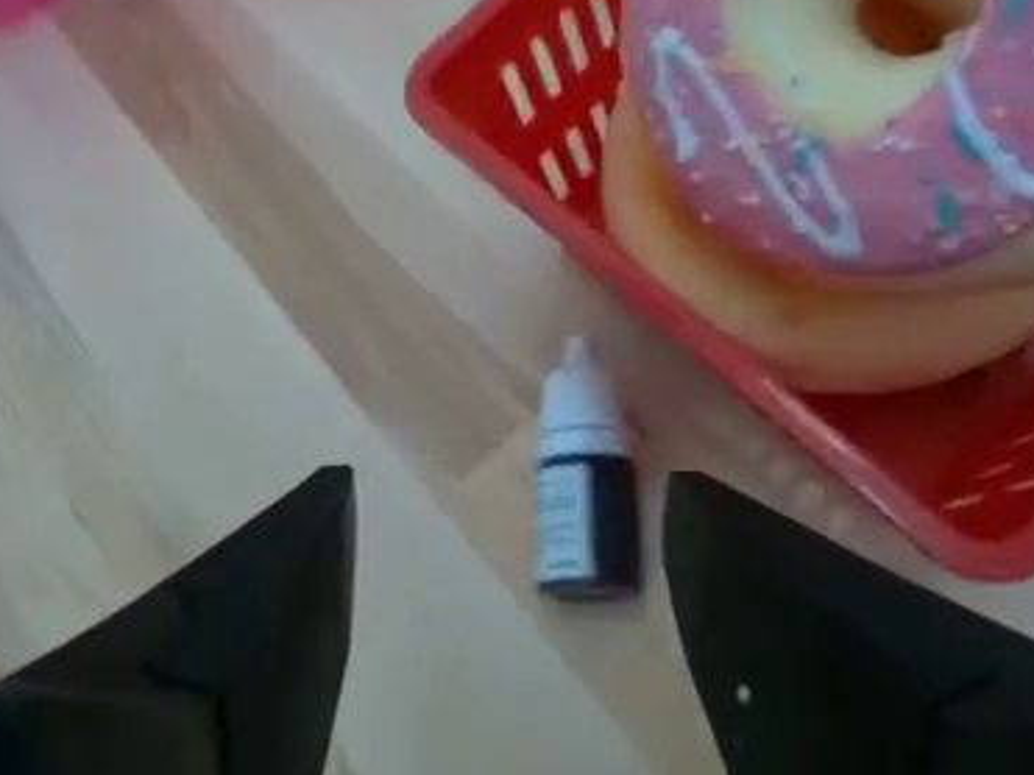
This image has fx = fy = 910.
Q: Which way, left or right in the camera's view, would the small dark dropper bottle located at (586,508) move if kicked on the side turned toward the pink-iced donut?
A: left
B: right
A: A
Q: If the wrist camera were rolled a half turn about its viewing axis before the shot, which side of the pink-iced donut would the small dark dropper bottle located at (586,508) appear on, left or right?
A: left
B: right
A: B
Q: If you swept your eyes up from the bottom edge of the picture, which of the pink-iced donut or the small dark dropper bottle located at (586,508) would you come to first?
A: the pink-iced donut
B: the small dark dropper bottle
A: B
Q: If this photo were rotated 180 degrees, which would then sit nearer the bottom edge, the pink-iced donut or the small dark dropper bottle located at (586,508)?
A: the pink-iced donut
B: the small dark dropper bottle
A: A
